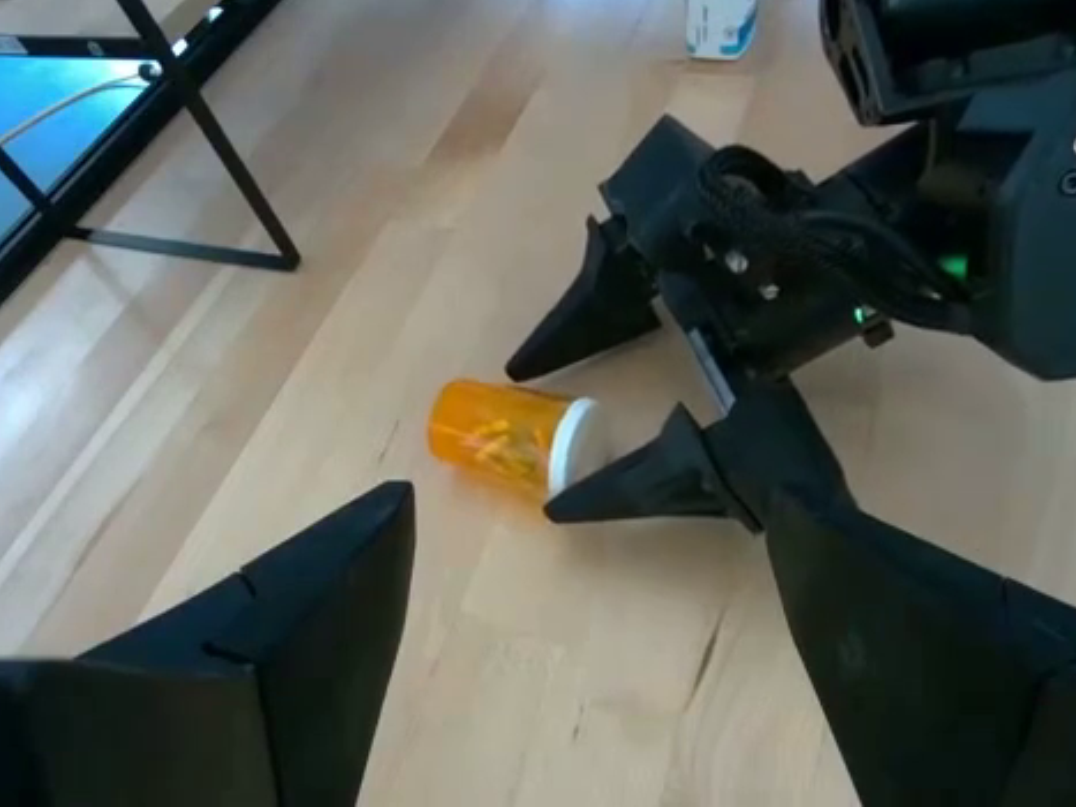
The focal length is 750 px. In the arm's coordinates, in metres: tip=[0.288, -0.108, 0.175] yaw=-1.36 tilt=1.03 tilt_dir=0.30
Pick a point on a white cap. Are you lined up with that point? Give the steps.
White cap: pixel (579, 457)
Spot straight below the gripper: (634, 788)
Error right in the picture ≈ -0.010 m
Error up in the picture ≈ 0.115 m
Picture right, in the arm's axes = (cos(yaw), sin(yaw)) = (cos(-1.36), sin(-1.36)) = (0.209, -0.978)
Picture up, in the arm's axes = (-sin(yaw), cos(yaw)) = (0.978, 0.209)
Move = error right * picture right + error up * picture up = -0.010 * (0.209, -0.978) + 0.115 * (0.978, 0.209) = (0.110, 0.034) m
Goal = tip + move = (0.288, -0.108) + (0.110, 0.034) = (0.398, -0.074) m
Distance to move = sqrt(0.110^2 + 0.034^2) = 0.115 m
Lined up (within 0.02 m)? 0.115 >= 0.02, so no
